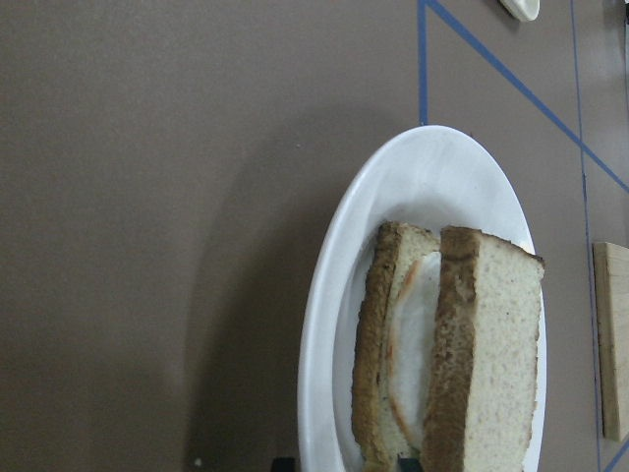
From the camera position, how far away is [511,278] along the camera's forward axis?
207mm

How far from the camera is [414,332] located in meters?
0.195

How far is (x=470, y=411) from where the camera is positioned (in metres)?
0.169

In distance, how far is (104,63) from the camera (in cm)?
13.6

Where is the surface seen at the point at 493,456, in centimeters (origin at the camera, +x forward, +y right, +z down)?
(18.7, 7.3, 8.9)

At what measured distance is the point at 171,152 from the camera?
15.0cm

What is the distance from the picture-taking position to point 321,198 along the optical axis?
0.663 feet

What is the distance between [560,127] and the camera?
498 mm

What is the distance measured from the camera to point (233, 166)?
16.7 cm

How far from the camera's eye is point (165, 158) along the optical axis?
0.148m

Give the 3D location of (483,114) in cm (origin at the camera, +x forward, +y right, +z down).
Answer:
(34.2, 12.6, -9.3)

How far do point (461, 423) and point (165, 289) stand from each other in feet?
0.377

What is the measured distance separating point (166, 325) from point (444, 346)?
102 millimetres

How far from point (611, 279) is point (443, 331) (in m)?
0.502

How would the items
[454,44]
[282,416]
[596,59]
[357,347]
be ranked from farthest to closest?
[596,59] > [454,44] > [357,347] > [282,416]

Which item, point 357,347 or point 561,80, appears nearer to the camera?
point 357,347

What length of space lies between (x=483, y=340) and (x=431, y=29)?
0.205 m

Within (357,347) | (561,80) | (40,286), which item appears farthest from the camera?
(561,80)

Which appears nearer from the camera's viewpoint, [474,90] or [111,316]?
[111,316]

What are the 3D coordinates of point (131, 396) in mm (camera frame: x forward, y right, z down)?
(134, -54, 46)

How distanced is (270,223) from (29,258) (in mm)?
84

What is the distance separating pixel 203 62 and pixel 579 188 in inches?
20.24
